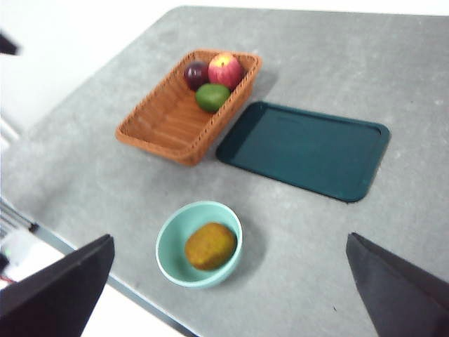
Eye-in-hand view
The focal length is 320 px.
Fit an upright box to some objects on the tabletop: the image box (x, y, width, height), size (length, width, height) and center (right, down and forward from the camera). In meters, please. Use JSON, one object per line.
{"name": "mint green bowl", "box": [156, 201, 87, 87], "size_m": [0.119, 0.116, 0.052], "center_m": [-0.030, 0.113, 0.446]}

